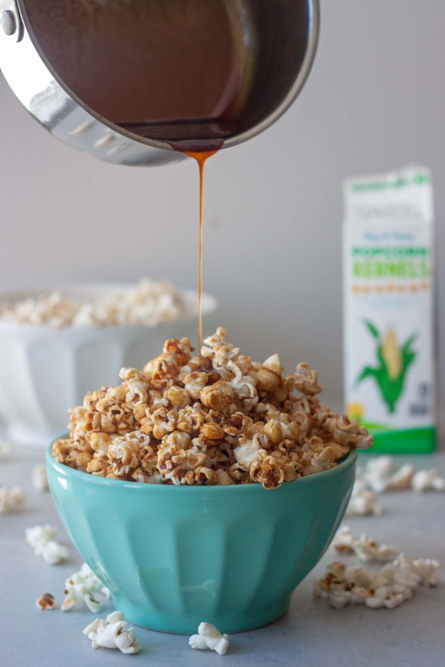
Of the bowl rim at (195, 487) and the caramel drip at (201, 163), the one you would call bigger is the bowl rim.
Measured across, the popcorn kernel carton at (391, 309) comes to 6.6cm.
Taking its longest dimension, the popcorn kernel carton at (391, 309) measures about 20.8cm.
The distance from the camera to the popcorn kernel carton at (391, 309) is 105.9cm.
Of the pair the bowl rim at (195, 487) and the caramel drip at (201, 163), the one farther out is the caramel drip.
